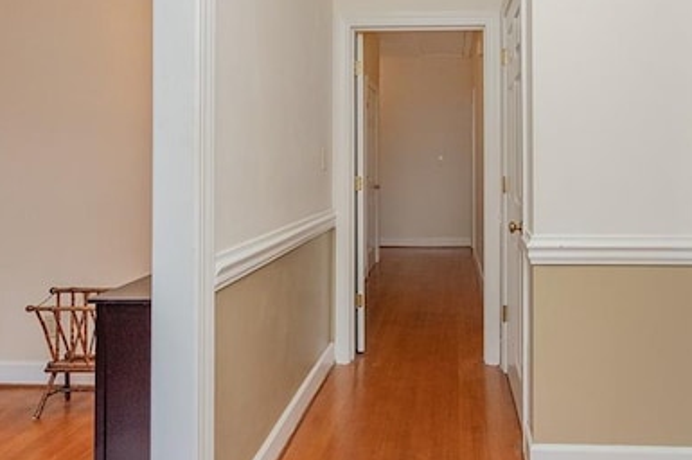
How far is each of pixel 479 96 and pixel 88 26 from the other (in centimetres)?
454

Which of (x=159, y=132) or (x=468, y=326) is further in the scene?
(x=468, y=326)

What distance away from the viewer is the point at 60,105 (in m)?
3.49

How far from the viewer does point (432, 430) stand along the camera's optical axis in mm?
2944

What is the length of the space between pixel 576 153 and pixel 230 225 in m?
1.23

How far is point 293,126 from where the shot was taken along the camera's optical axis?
2927mm

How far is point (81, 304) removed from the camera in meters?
3.56

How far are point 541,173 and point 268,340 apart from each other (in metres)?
1.17

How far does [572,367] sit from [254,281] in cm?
117

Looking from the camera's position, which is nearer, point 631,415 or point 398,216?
point 631,415

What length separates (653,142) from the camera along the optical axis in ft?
7.55

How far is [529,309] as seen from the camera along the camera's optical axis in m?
2.55

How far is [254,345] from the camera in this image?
237cm

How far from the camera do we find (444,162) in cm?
946

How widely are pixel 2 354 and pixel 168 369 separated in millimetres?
2232

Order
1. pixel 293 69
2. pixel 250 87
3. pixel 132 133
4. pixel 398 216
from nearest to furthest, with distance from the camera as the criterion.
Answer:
1. pixel 250 87
2. pixel 293 69
3. pixel 132 133
4. pixel 398 216

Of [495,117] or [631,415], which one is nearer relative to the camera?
[631,415]

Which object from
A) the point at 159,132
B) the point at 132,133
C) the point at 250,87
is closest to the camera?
the point at 159,132

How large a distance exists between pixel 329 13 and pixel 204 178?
7.39ft

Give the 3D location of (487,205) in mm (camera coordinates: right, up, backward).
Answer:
(860, 150, -4022)

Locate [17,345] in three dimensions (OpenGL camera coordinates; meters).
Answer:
(-1.68, -0.58, -3.62)

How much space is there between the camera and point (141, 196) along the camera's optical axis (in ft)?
11.4

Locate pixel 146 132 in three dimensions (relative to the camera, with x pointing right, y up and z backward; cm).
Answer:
(-101, 50, -344)
